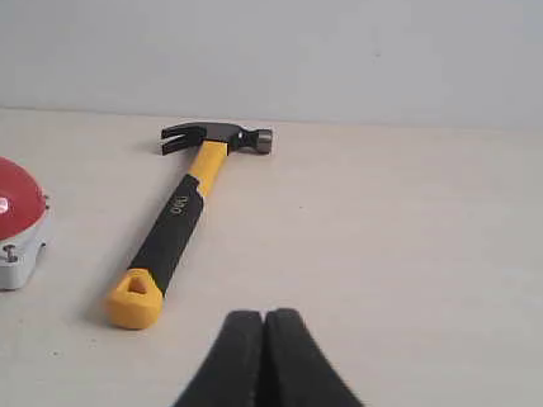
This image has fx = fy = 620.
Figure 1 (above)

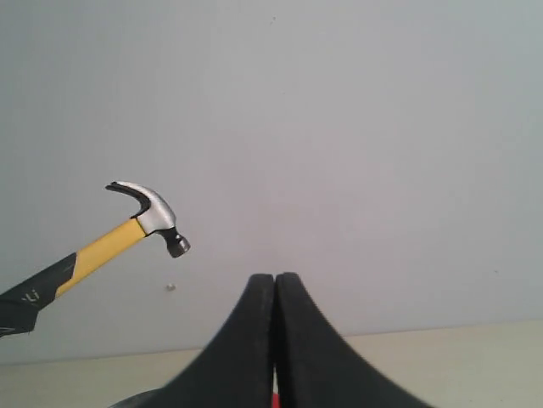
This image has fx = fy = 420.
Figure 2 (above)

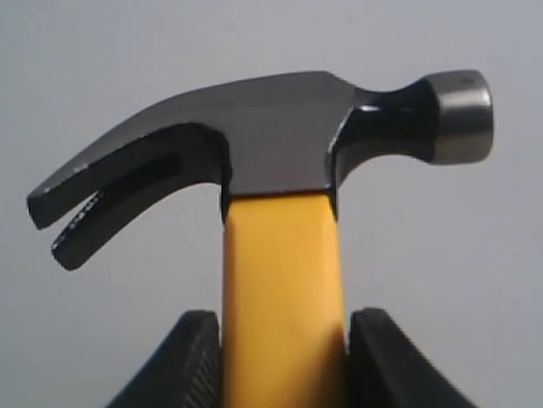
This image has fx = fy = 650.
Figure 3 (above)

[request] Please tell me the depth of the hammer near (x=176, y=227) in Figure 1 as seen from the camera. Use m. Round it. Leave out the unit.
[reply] 0.44
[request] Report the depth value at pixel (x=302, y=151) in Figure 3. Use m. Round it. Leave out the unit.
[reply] 0.13
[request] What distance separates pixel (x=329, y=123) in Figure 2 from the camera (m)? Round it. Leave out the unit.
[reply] 0.60
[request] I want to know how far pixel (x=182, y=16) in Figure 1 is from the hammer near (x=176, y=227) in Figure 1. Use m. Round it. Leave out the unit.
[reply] 0.27
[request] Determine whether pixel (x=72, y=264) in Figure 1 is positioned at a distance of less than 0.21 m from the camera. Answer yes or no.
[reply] no
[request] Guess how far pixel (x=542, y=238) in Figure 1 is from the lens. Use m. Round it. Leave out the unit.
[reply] 0.50
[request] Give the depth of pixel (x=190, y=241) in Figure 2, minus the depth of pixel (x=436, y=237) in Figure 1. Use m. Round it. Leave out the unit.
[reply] 0.18
